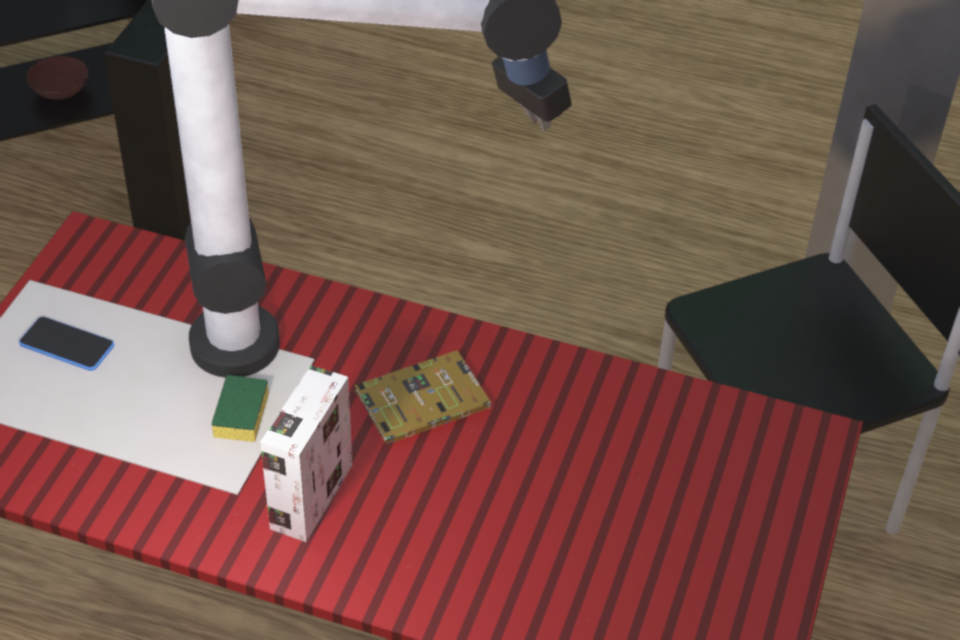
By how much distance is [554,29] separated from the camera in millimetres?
2256

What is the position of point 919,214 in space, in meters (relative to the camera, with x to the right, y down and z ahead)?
(0.822, -0.197, 3.078)

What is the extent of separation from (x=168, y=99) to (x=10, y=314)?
1173 millimetres

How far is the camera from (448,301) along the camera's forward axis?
394.0 centimetres

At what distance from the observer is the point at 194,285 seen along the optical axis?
2456 mm

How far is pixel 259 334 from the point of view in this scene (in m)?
2.62

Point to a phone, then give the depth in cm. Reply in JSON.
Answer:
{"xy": [66, 343], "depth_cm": 263.6}

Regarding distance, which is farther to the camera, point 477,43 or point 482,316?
point 477,43

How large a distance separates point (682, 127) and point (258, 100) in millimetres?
1146

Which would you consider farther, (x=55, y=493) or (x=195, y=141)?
(x=55, y=493)

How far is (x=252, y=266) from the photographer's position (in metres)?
2.45

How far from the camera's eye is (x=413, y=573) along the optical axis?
7.734ft

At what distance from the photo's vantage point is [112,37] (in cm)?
463.1

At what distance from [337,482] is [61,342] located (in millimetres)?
538

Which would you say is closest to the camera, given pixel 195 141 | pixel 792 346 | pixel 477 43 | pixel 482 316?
pixel 195 141

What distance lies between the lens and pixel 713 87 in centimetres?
454.3

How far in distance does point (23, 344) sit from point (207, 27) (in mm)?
752

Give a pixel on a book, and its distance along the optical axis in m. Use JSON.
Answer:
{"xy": [422, 397], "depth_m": 2.574}

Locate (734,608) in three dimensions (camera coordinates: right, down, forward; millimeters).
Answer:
(360, 408, 2330)
